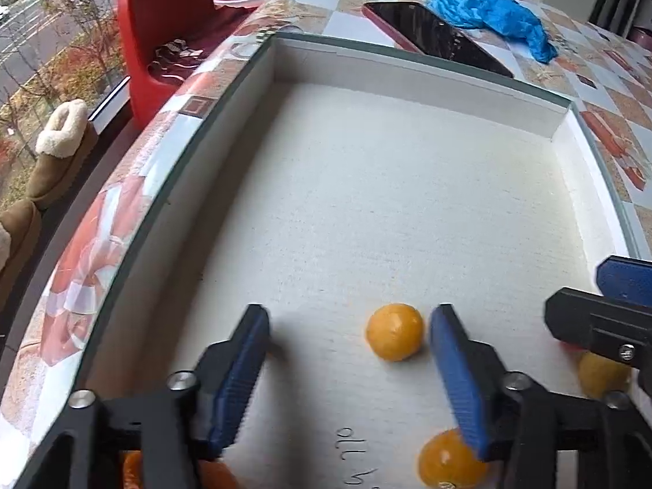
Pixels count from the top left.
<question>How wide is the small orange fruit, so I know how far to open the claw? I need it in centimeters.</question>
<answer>2</answer>
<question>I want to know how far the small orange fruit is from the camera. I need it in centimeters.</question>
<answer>12</answer>
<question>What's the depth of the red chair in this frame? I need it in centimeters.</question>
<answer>65</answer>
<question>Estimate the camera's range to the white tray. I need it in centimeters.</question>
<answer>21</answer>
